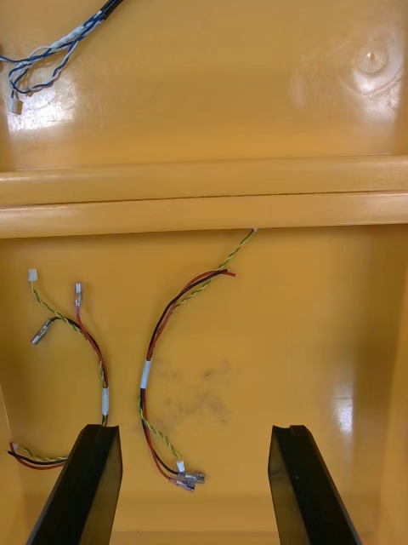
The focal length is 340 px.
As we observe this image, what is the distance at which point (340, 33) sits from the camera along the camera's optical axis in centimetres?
19.3

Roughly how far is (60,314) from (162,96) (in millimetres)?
162

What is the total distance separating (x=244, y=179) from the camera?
154 millimetres

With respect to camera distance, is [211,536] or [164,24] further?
[211,536]

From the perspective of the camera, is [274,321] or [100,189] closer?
[100,189]

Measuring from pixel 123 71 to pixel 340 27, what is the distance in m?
0.129

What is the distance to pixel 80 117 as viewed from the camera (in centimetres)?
20.8

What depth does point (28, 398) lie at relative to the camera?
10.21 inches

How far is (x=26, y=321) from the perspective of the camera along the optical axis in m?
0.244

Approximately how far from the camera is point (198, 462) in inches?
10.68

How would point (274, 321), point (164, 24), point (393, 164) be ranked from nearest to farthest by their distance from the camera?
point (393, 164) < point (164, 24) < point (274, 321)

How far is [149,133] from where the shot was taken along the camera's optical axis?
210 mm

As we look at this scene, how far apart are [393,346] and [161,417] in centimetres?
18.3

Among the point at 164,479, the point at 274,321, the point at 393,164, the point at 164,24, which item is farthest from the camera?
the point at 164,479

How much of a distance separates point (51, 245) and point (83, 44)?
0.125 m

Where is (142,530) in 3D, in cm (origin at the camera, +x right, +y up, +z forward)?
(-4.8, -22.6, 29.1)

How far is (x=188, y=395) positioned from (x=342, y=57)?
0.247m

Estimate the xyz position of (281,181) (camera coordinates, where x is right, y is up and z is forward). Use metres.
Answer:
(0.039, 0.041, 0.154)

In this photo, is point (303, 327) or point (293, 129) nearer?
point (293, 129)

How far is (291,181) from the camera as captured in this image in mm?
153

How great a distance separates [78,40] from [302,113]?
0.458 ft

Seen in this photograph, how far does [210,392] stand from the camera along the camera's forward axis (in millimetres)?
255

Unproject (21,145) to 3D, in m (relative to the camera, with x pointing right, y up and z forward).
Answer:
(-0.112, 0.081, 0.213)
